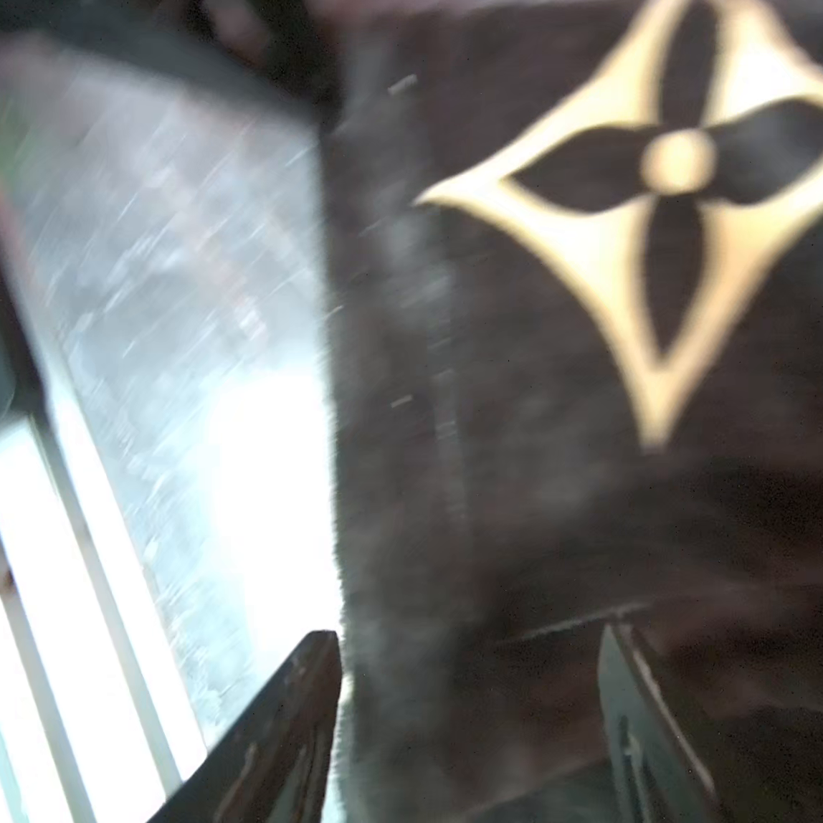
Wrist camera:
In which direction and by how much should the end effector translate sideways to align with the star motif located at 590,244?
=> Should be 38 mm right.
How far ahead of the fingertips is the star motif located at 590,244, measured along the gripper's pointing direction?
=> That'd be 92 mm.
From the gripper's perspective, how far above or below its aim is the star motif located at 590,244?
=> 58 mm up relative to the gripper axis.
